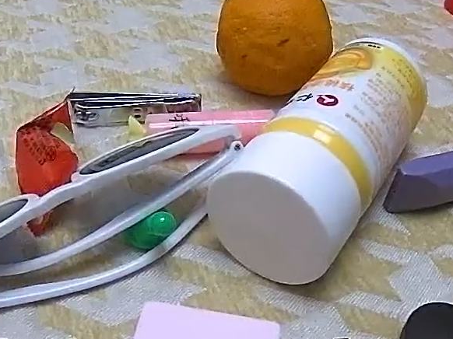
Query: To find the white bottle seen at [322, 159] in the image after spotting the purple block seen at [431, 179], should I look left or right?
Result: Left.
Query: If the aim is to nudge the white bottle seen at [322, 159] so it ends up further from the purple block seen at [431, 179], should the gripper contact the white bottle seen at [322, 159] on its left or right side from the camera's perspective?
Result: Right.
